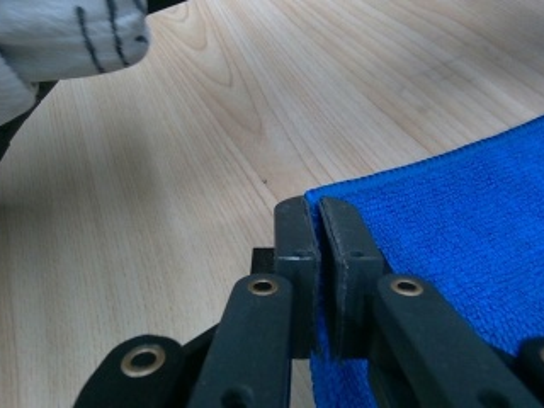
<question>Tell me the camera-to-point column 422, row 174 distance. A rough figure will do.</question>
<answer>Approximately 0.14 m</answer>
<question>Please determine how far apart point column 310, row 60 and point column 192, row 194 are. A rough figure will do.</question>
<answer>Approximately 0.10 m</answer>
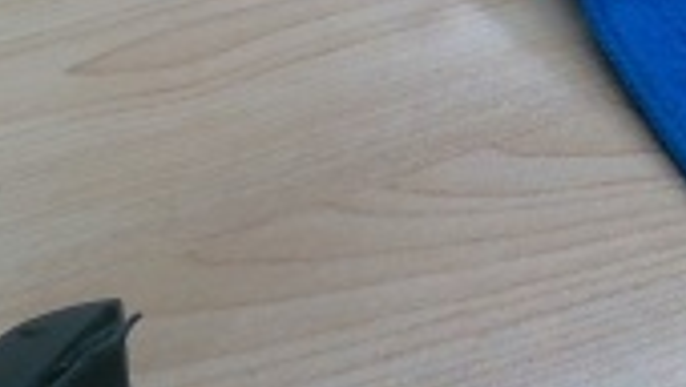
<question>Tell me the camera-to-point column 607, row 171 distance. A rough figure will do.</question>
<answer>Approximately 0.17 m</answer>
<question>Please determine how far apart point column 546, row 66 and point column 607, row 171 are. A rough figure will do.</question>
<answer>Approximately 0.03 m</answer>
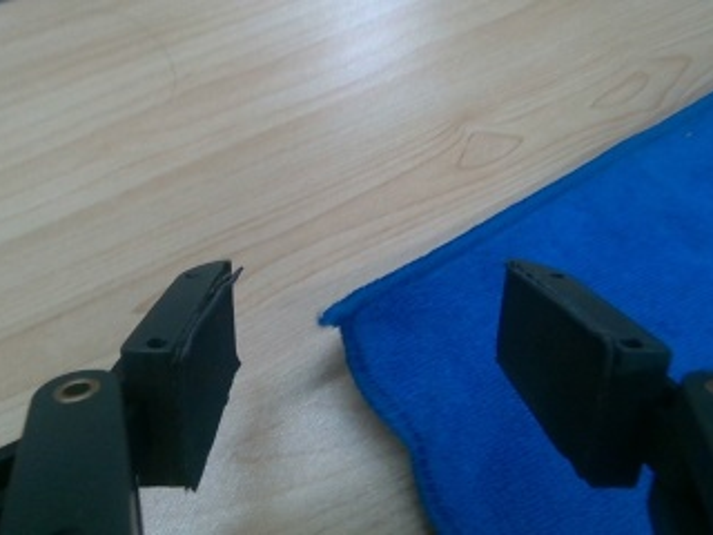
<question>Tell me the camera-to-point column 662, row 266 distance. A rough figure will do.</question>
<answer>Approximately 0.17 m</answer>
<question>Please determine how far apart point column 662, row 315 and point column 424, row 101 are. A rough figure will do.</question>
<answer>Approximately 0.12 m</answer>
